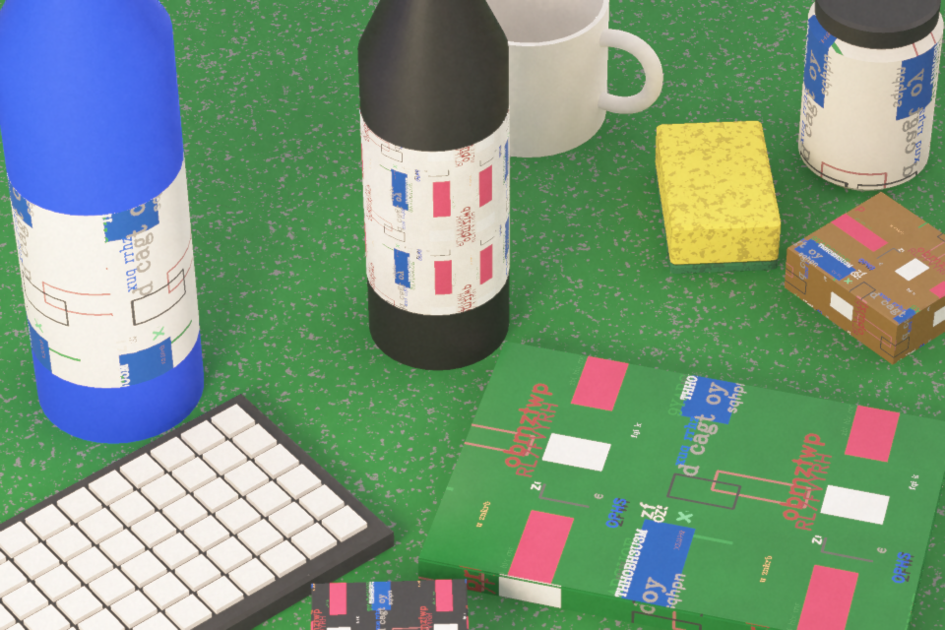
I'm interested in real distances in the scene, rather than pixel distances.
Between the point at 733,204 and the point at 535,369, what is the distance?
157 mm

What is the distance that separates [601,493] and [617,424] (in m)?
0.051

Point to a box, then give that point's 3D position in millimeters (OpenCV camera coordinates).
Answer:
[874, 277], at (215, -20, 1684)

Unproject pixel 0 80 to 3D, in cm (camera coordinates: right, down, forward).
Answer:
(-22.5, -11.2, 150.3)

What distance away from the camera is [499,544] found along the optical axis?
61.43 inches

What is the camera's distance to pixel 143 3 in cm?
149.6

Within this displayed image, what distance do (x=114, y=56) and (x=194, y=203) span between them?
30.4cm

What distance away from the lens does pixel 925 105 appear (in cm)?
175.2

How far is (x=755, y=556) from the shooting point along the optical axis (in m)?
1.553

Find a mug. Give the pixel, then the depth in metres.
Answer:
(565, 72), 1.773 metres

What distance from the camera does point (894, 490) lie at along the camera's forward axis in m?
1.586

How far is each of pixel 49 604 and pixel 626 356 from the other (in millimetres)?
346

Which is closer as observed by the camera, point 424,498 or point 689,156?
point 424,498

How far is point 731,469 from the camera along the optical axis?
159.8cm

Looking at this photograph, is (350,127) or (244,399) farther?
(350,127)

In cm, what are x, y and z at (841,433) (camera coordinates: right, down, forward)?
(18.9, 6.1, 161.6)

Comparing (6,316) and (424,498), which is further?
(6,316)

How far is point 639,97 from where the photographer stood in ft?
5.900

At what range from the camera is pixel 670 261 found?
172.7 cm
